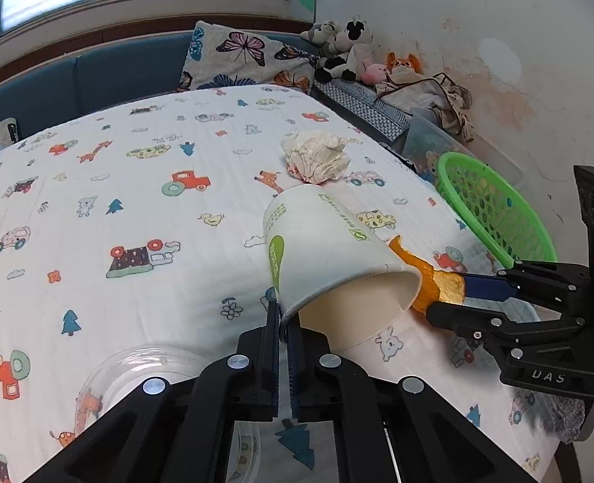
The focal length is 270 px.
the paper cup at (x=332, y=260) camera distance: 111 mm
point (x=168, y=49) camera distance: 781 mm
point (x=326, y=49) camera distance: 1100 mm
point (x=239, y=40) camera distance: 845 mm
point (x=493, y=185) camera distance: 407 mm
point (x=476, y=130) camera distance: 817 mm
